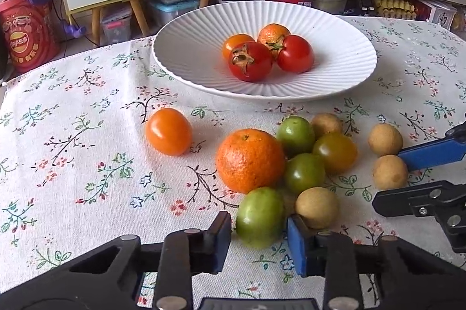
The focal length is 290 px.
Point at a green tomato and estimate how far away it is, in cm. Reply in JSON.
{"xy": [260, 217], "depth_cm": 14.6}
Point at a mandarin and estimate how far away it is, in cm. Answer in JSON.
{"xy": [250, 160], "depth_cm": 16.2}
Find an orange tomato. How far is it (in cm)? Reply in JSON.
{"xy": [169, 131], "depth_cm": 19.0}
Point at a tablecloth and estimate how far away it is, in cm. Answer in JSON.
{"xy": [71, 158], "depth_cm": 19.4}
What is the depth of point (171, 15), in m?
1.031
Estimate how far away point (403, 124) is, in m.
0.237
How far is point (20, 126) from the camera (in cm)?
22.0
